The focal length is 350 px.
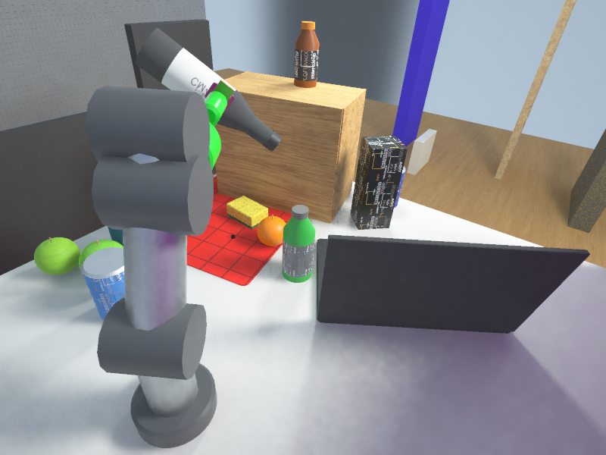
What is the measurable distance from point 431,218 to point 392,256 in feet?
1.59

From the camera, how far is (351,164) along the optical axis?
904mm

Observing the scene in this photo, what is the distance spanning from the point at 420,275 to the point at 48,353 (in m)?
0.57

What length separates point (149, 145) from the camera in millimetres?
317

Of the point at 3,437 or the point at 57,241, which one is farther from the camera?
the point at 57,241

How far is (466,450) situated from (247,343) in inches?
13.31

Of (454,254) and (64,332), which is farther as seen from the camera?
(64,332)

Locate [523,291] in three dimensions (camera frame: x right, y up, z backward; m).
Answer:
(0.327, -0.095, -0.523)

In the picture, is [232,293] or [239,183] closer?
[232,293]

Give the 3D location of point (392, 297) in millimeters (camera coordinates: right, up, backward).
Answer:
(139, -109, -548)

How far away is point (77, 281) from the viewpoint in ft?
2.18

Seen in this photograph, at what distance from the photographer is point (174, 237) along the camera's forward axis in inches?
14.00

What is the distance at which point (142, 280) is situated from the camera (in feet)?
1.15

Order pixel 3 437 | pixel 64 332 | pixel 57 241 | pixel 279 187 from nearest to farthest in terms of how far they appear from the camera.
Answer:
1. pixel 3 437
2. pixel 64 332
3. pixel 57 241
4. pixel 279 187

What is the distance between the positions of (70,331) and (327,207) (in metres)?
0.55

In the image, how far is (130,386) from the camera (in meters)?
0.50

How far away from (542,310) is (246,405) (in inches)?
22.21

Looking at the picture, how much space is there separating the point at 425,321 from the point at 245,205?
0.47 m

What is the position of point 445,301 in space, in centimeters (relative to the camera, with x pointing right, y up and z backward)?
(22.2, -11.5, -55.0)

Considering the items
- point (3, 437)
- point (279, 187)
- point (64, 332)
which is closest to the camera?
point (3, 437)

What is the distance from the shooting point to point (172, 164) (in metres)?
0.32

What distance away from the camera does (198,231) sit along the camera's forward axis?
1.151 ft

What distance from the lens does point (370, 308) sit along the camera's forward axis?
1.880 feet
